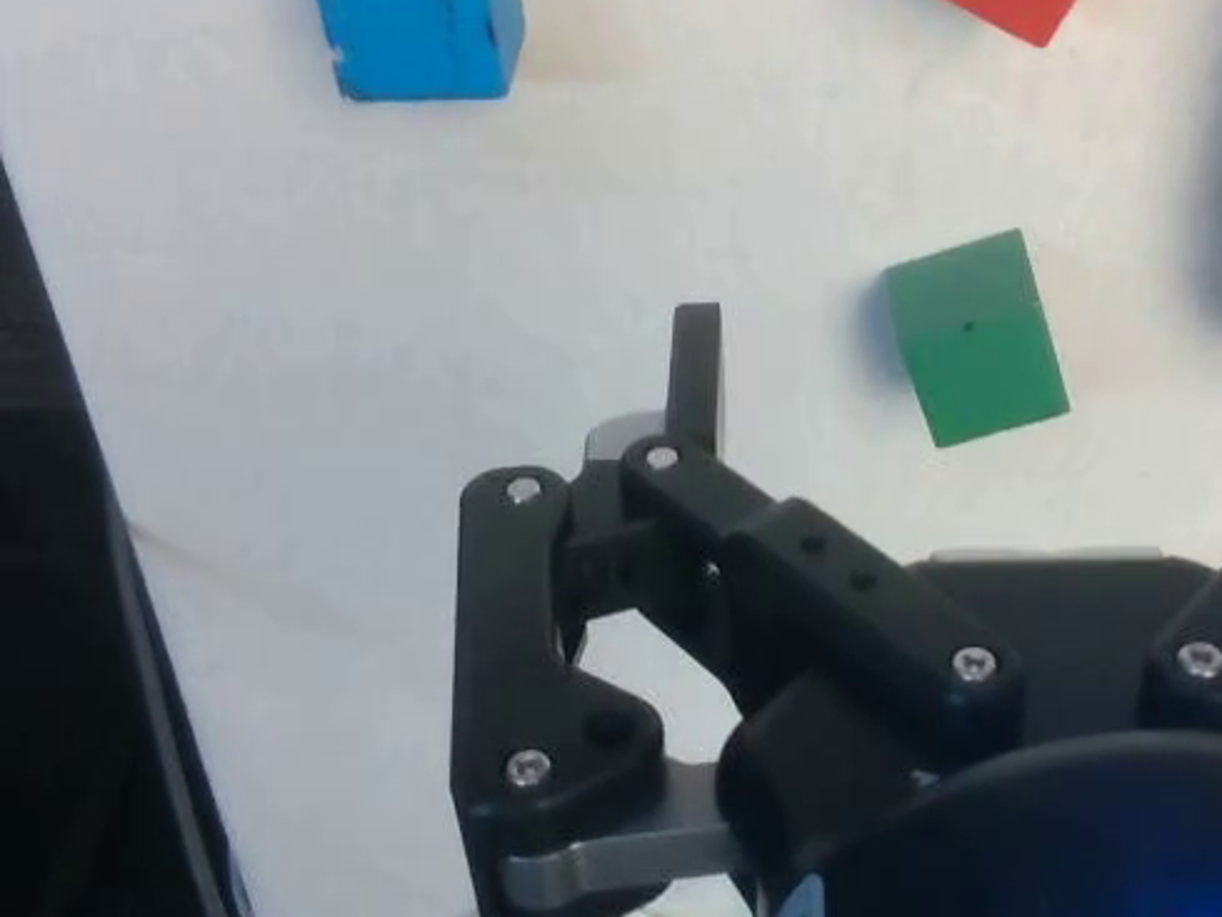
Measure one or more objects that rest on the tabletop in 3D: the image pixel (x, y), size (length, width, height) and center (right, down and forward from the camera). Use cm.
- green cube: [975, 346]; [5.0, 4.9, 5.1]; [12.9, -4.5, 53.1] cm

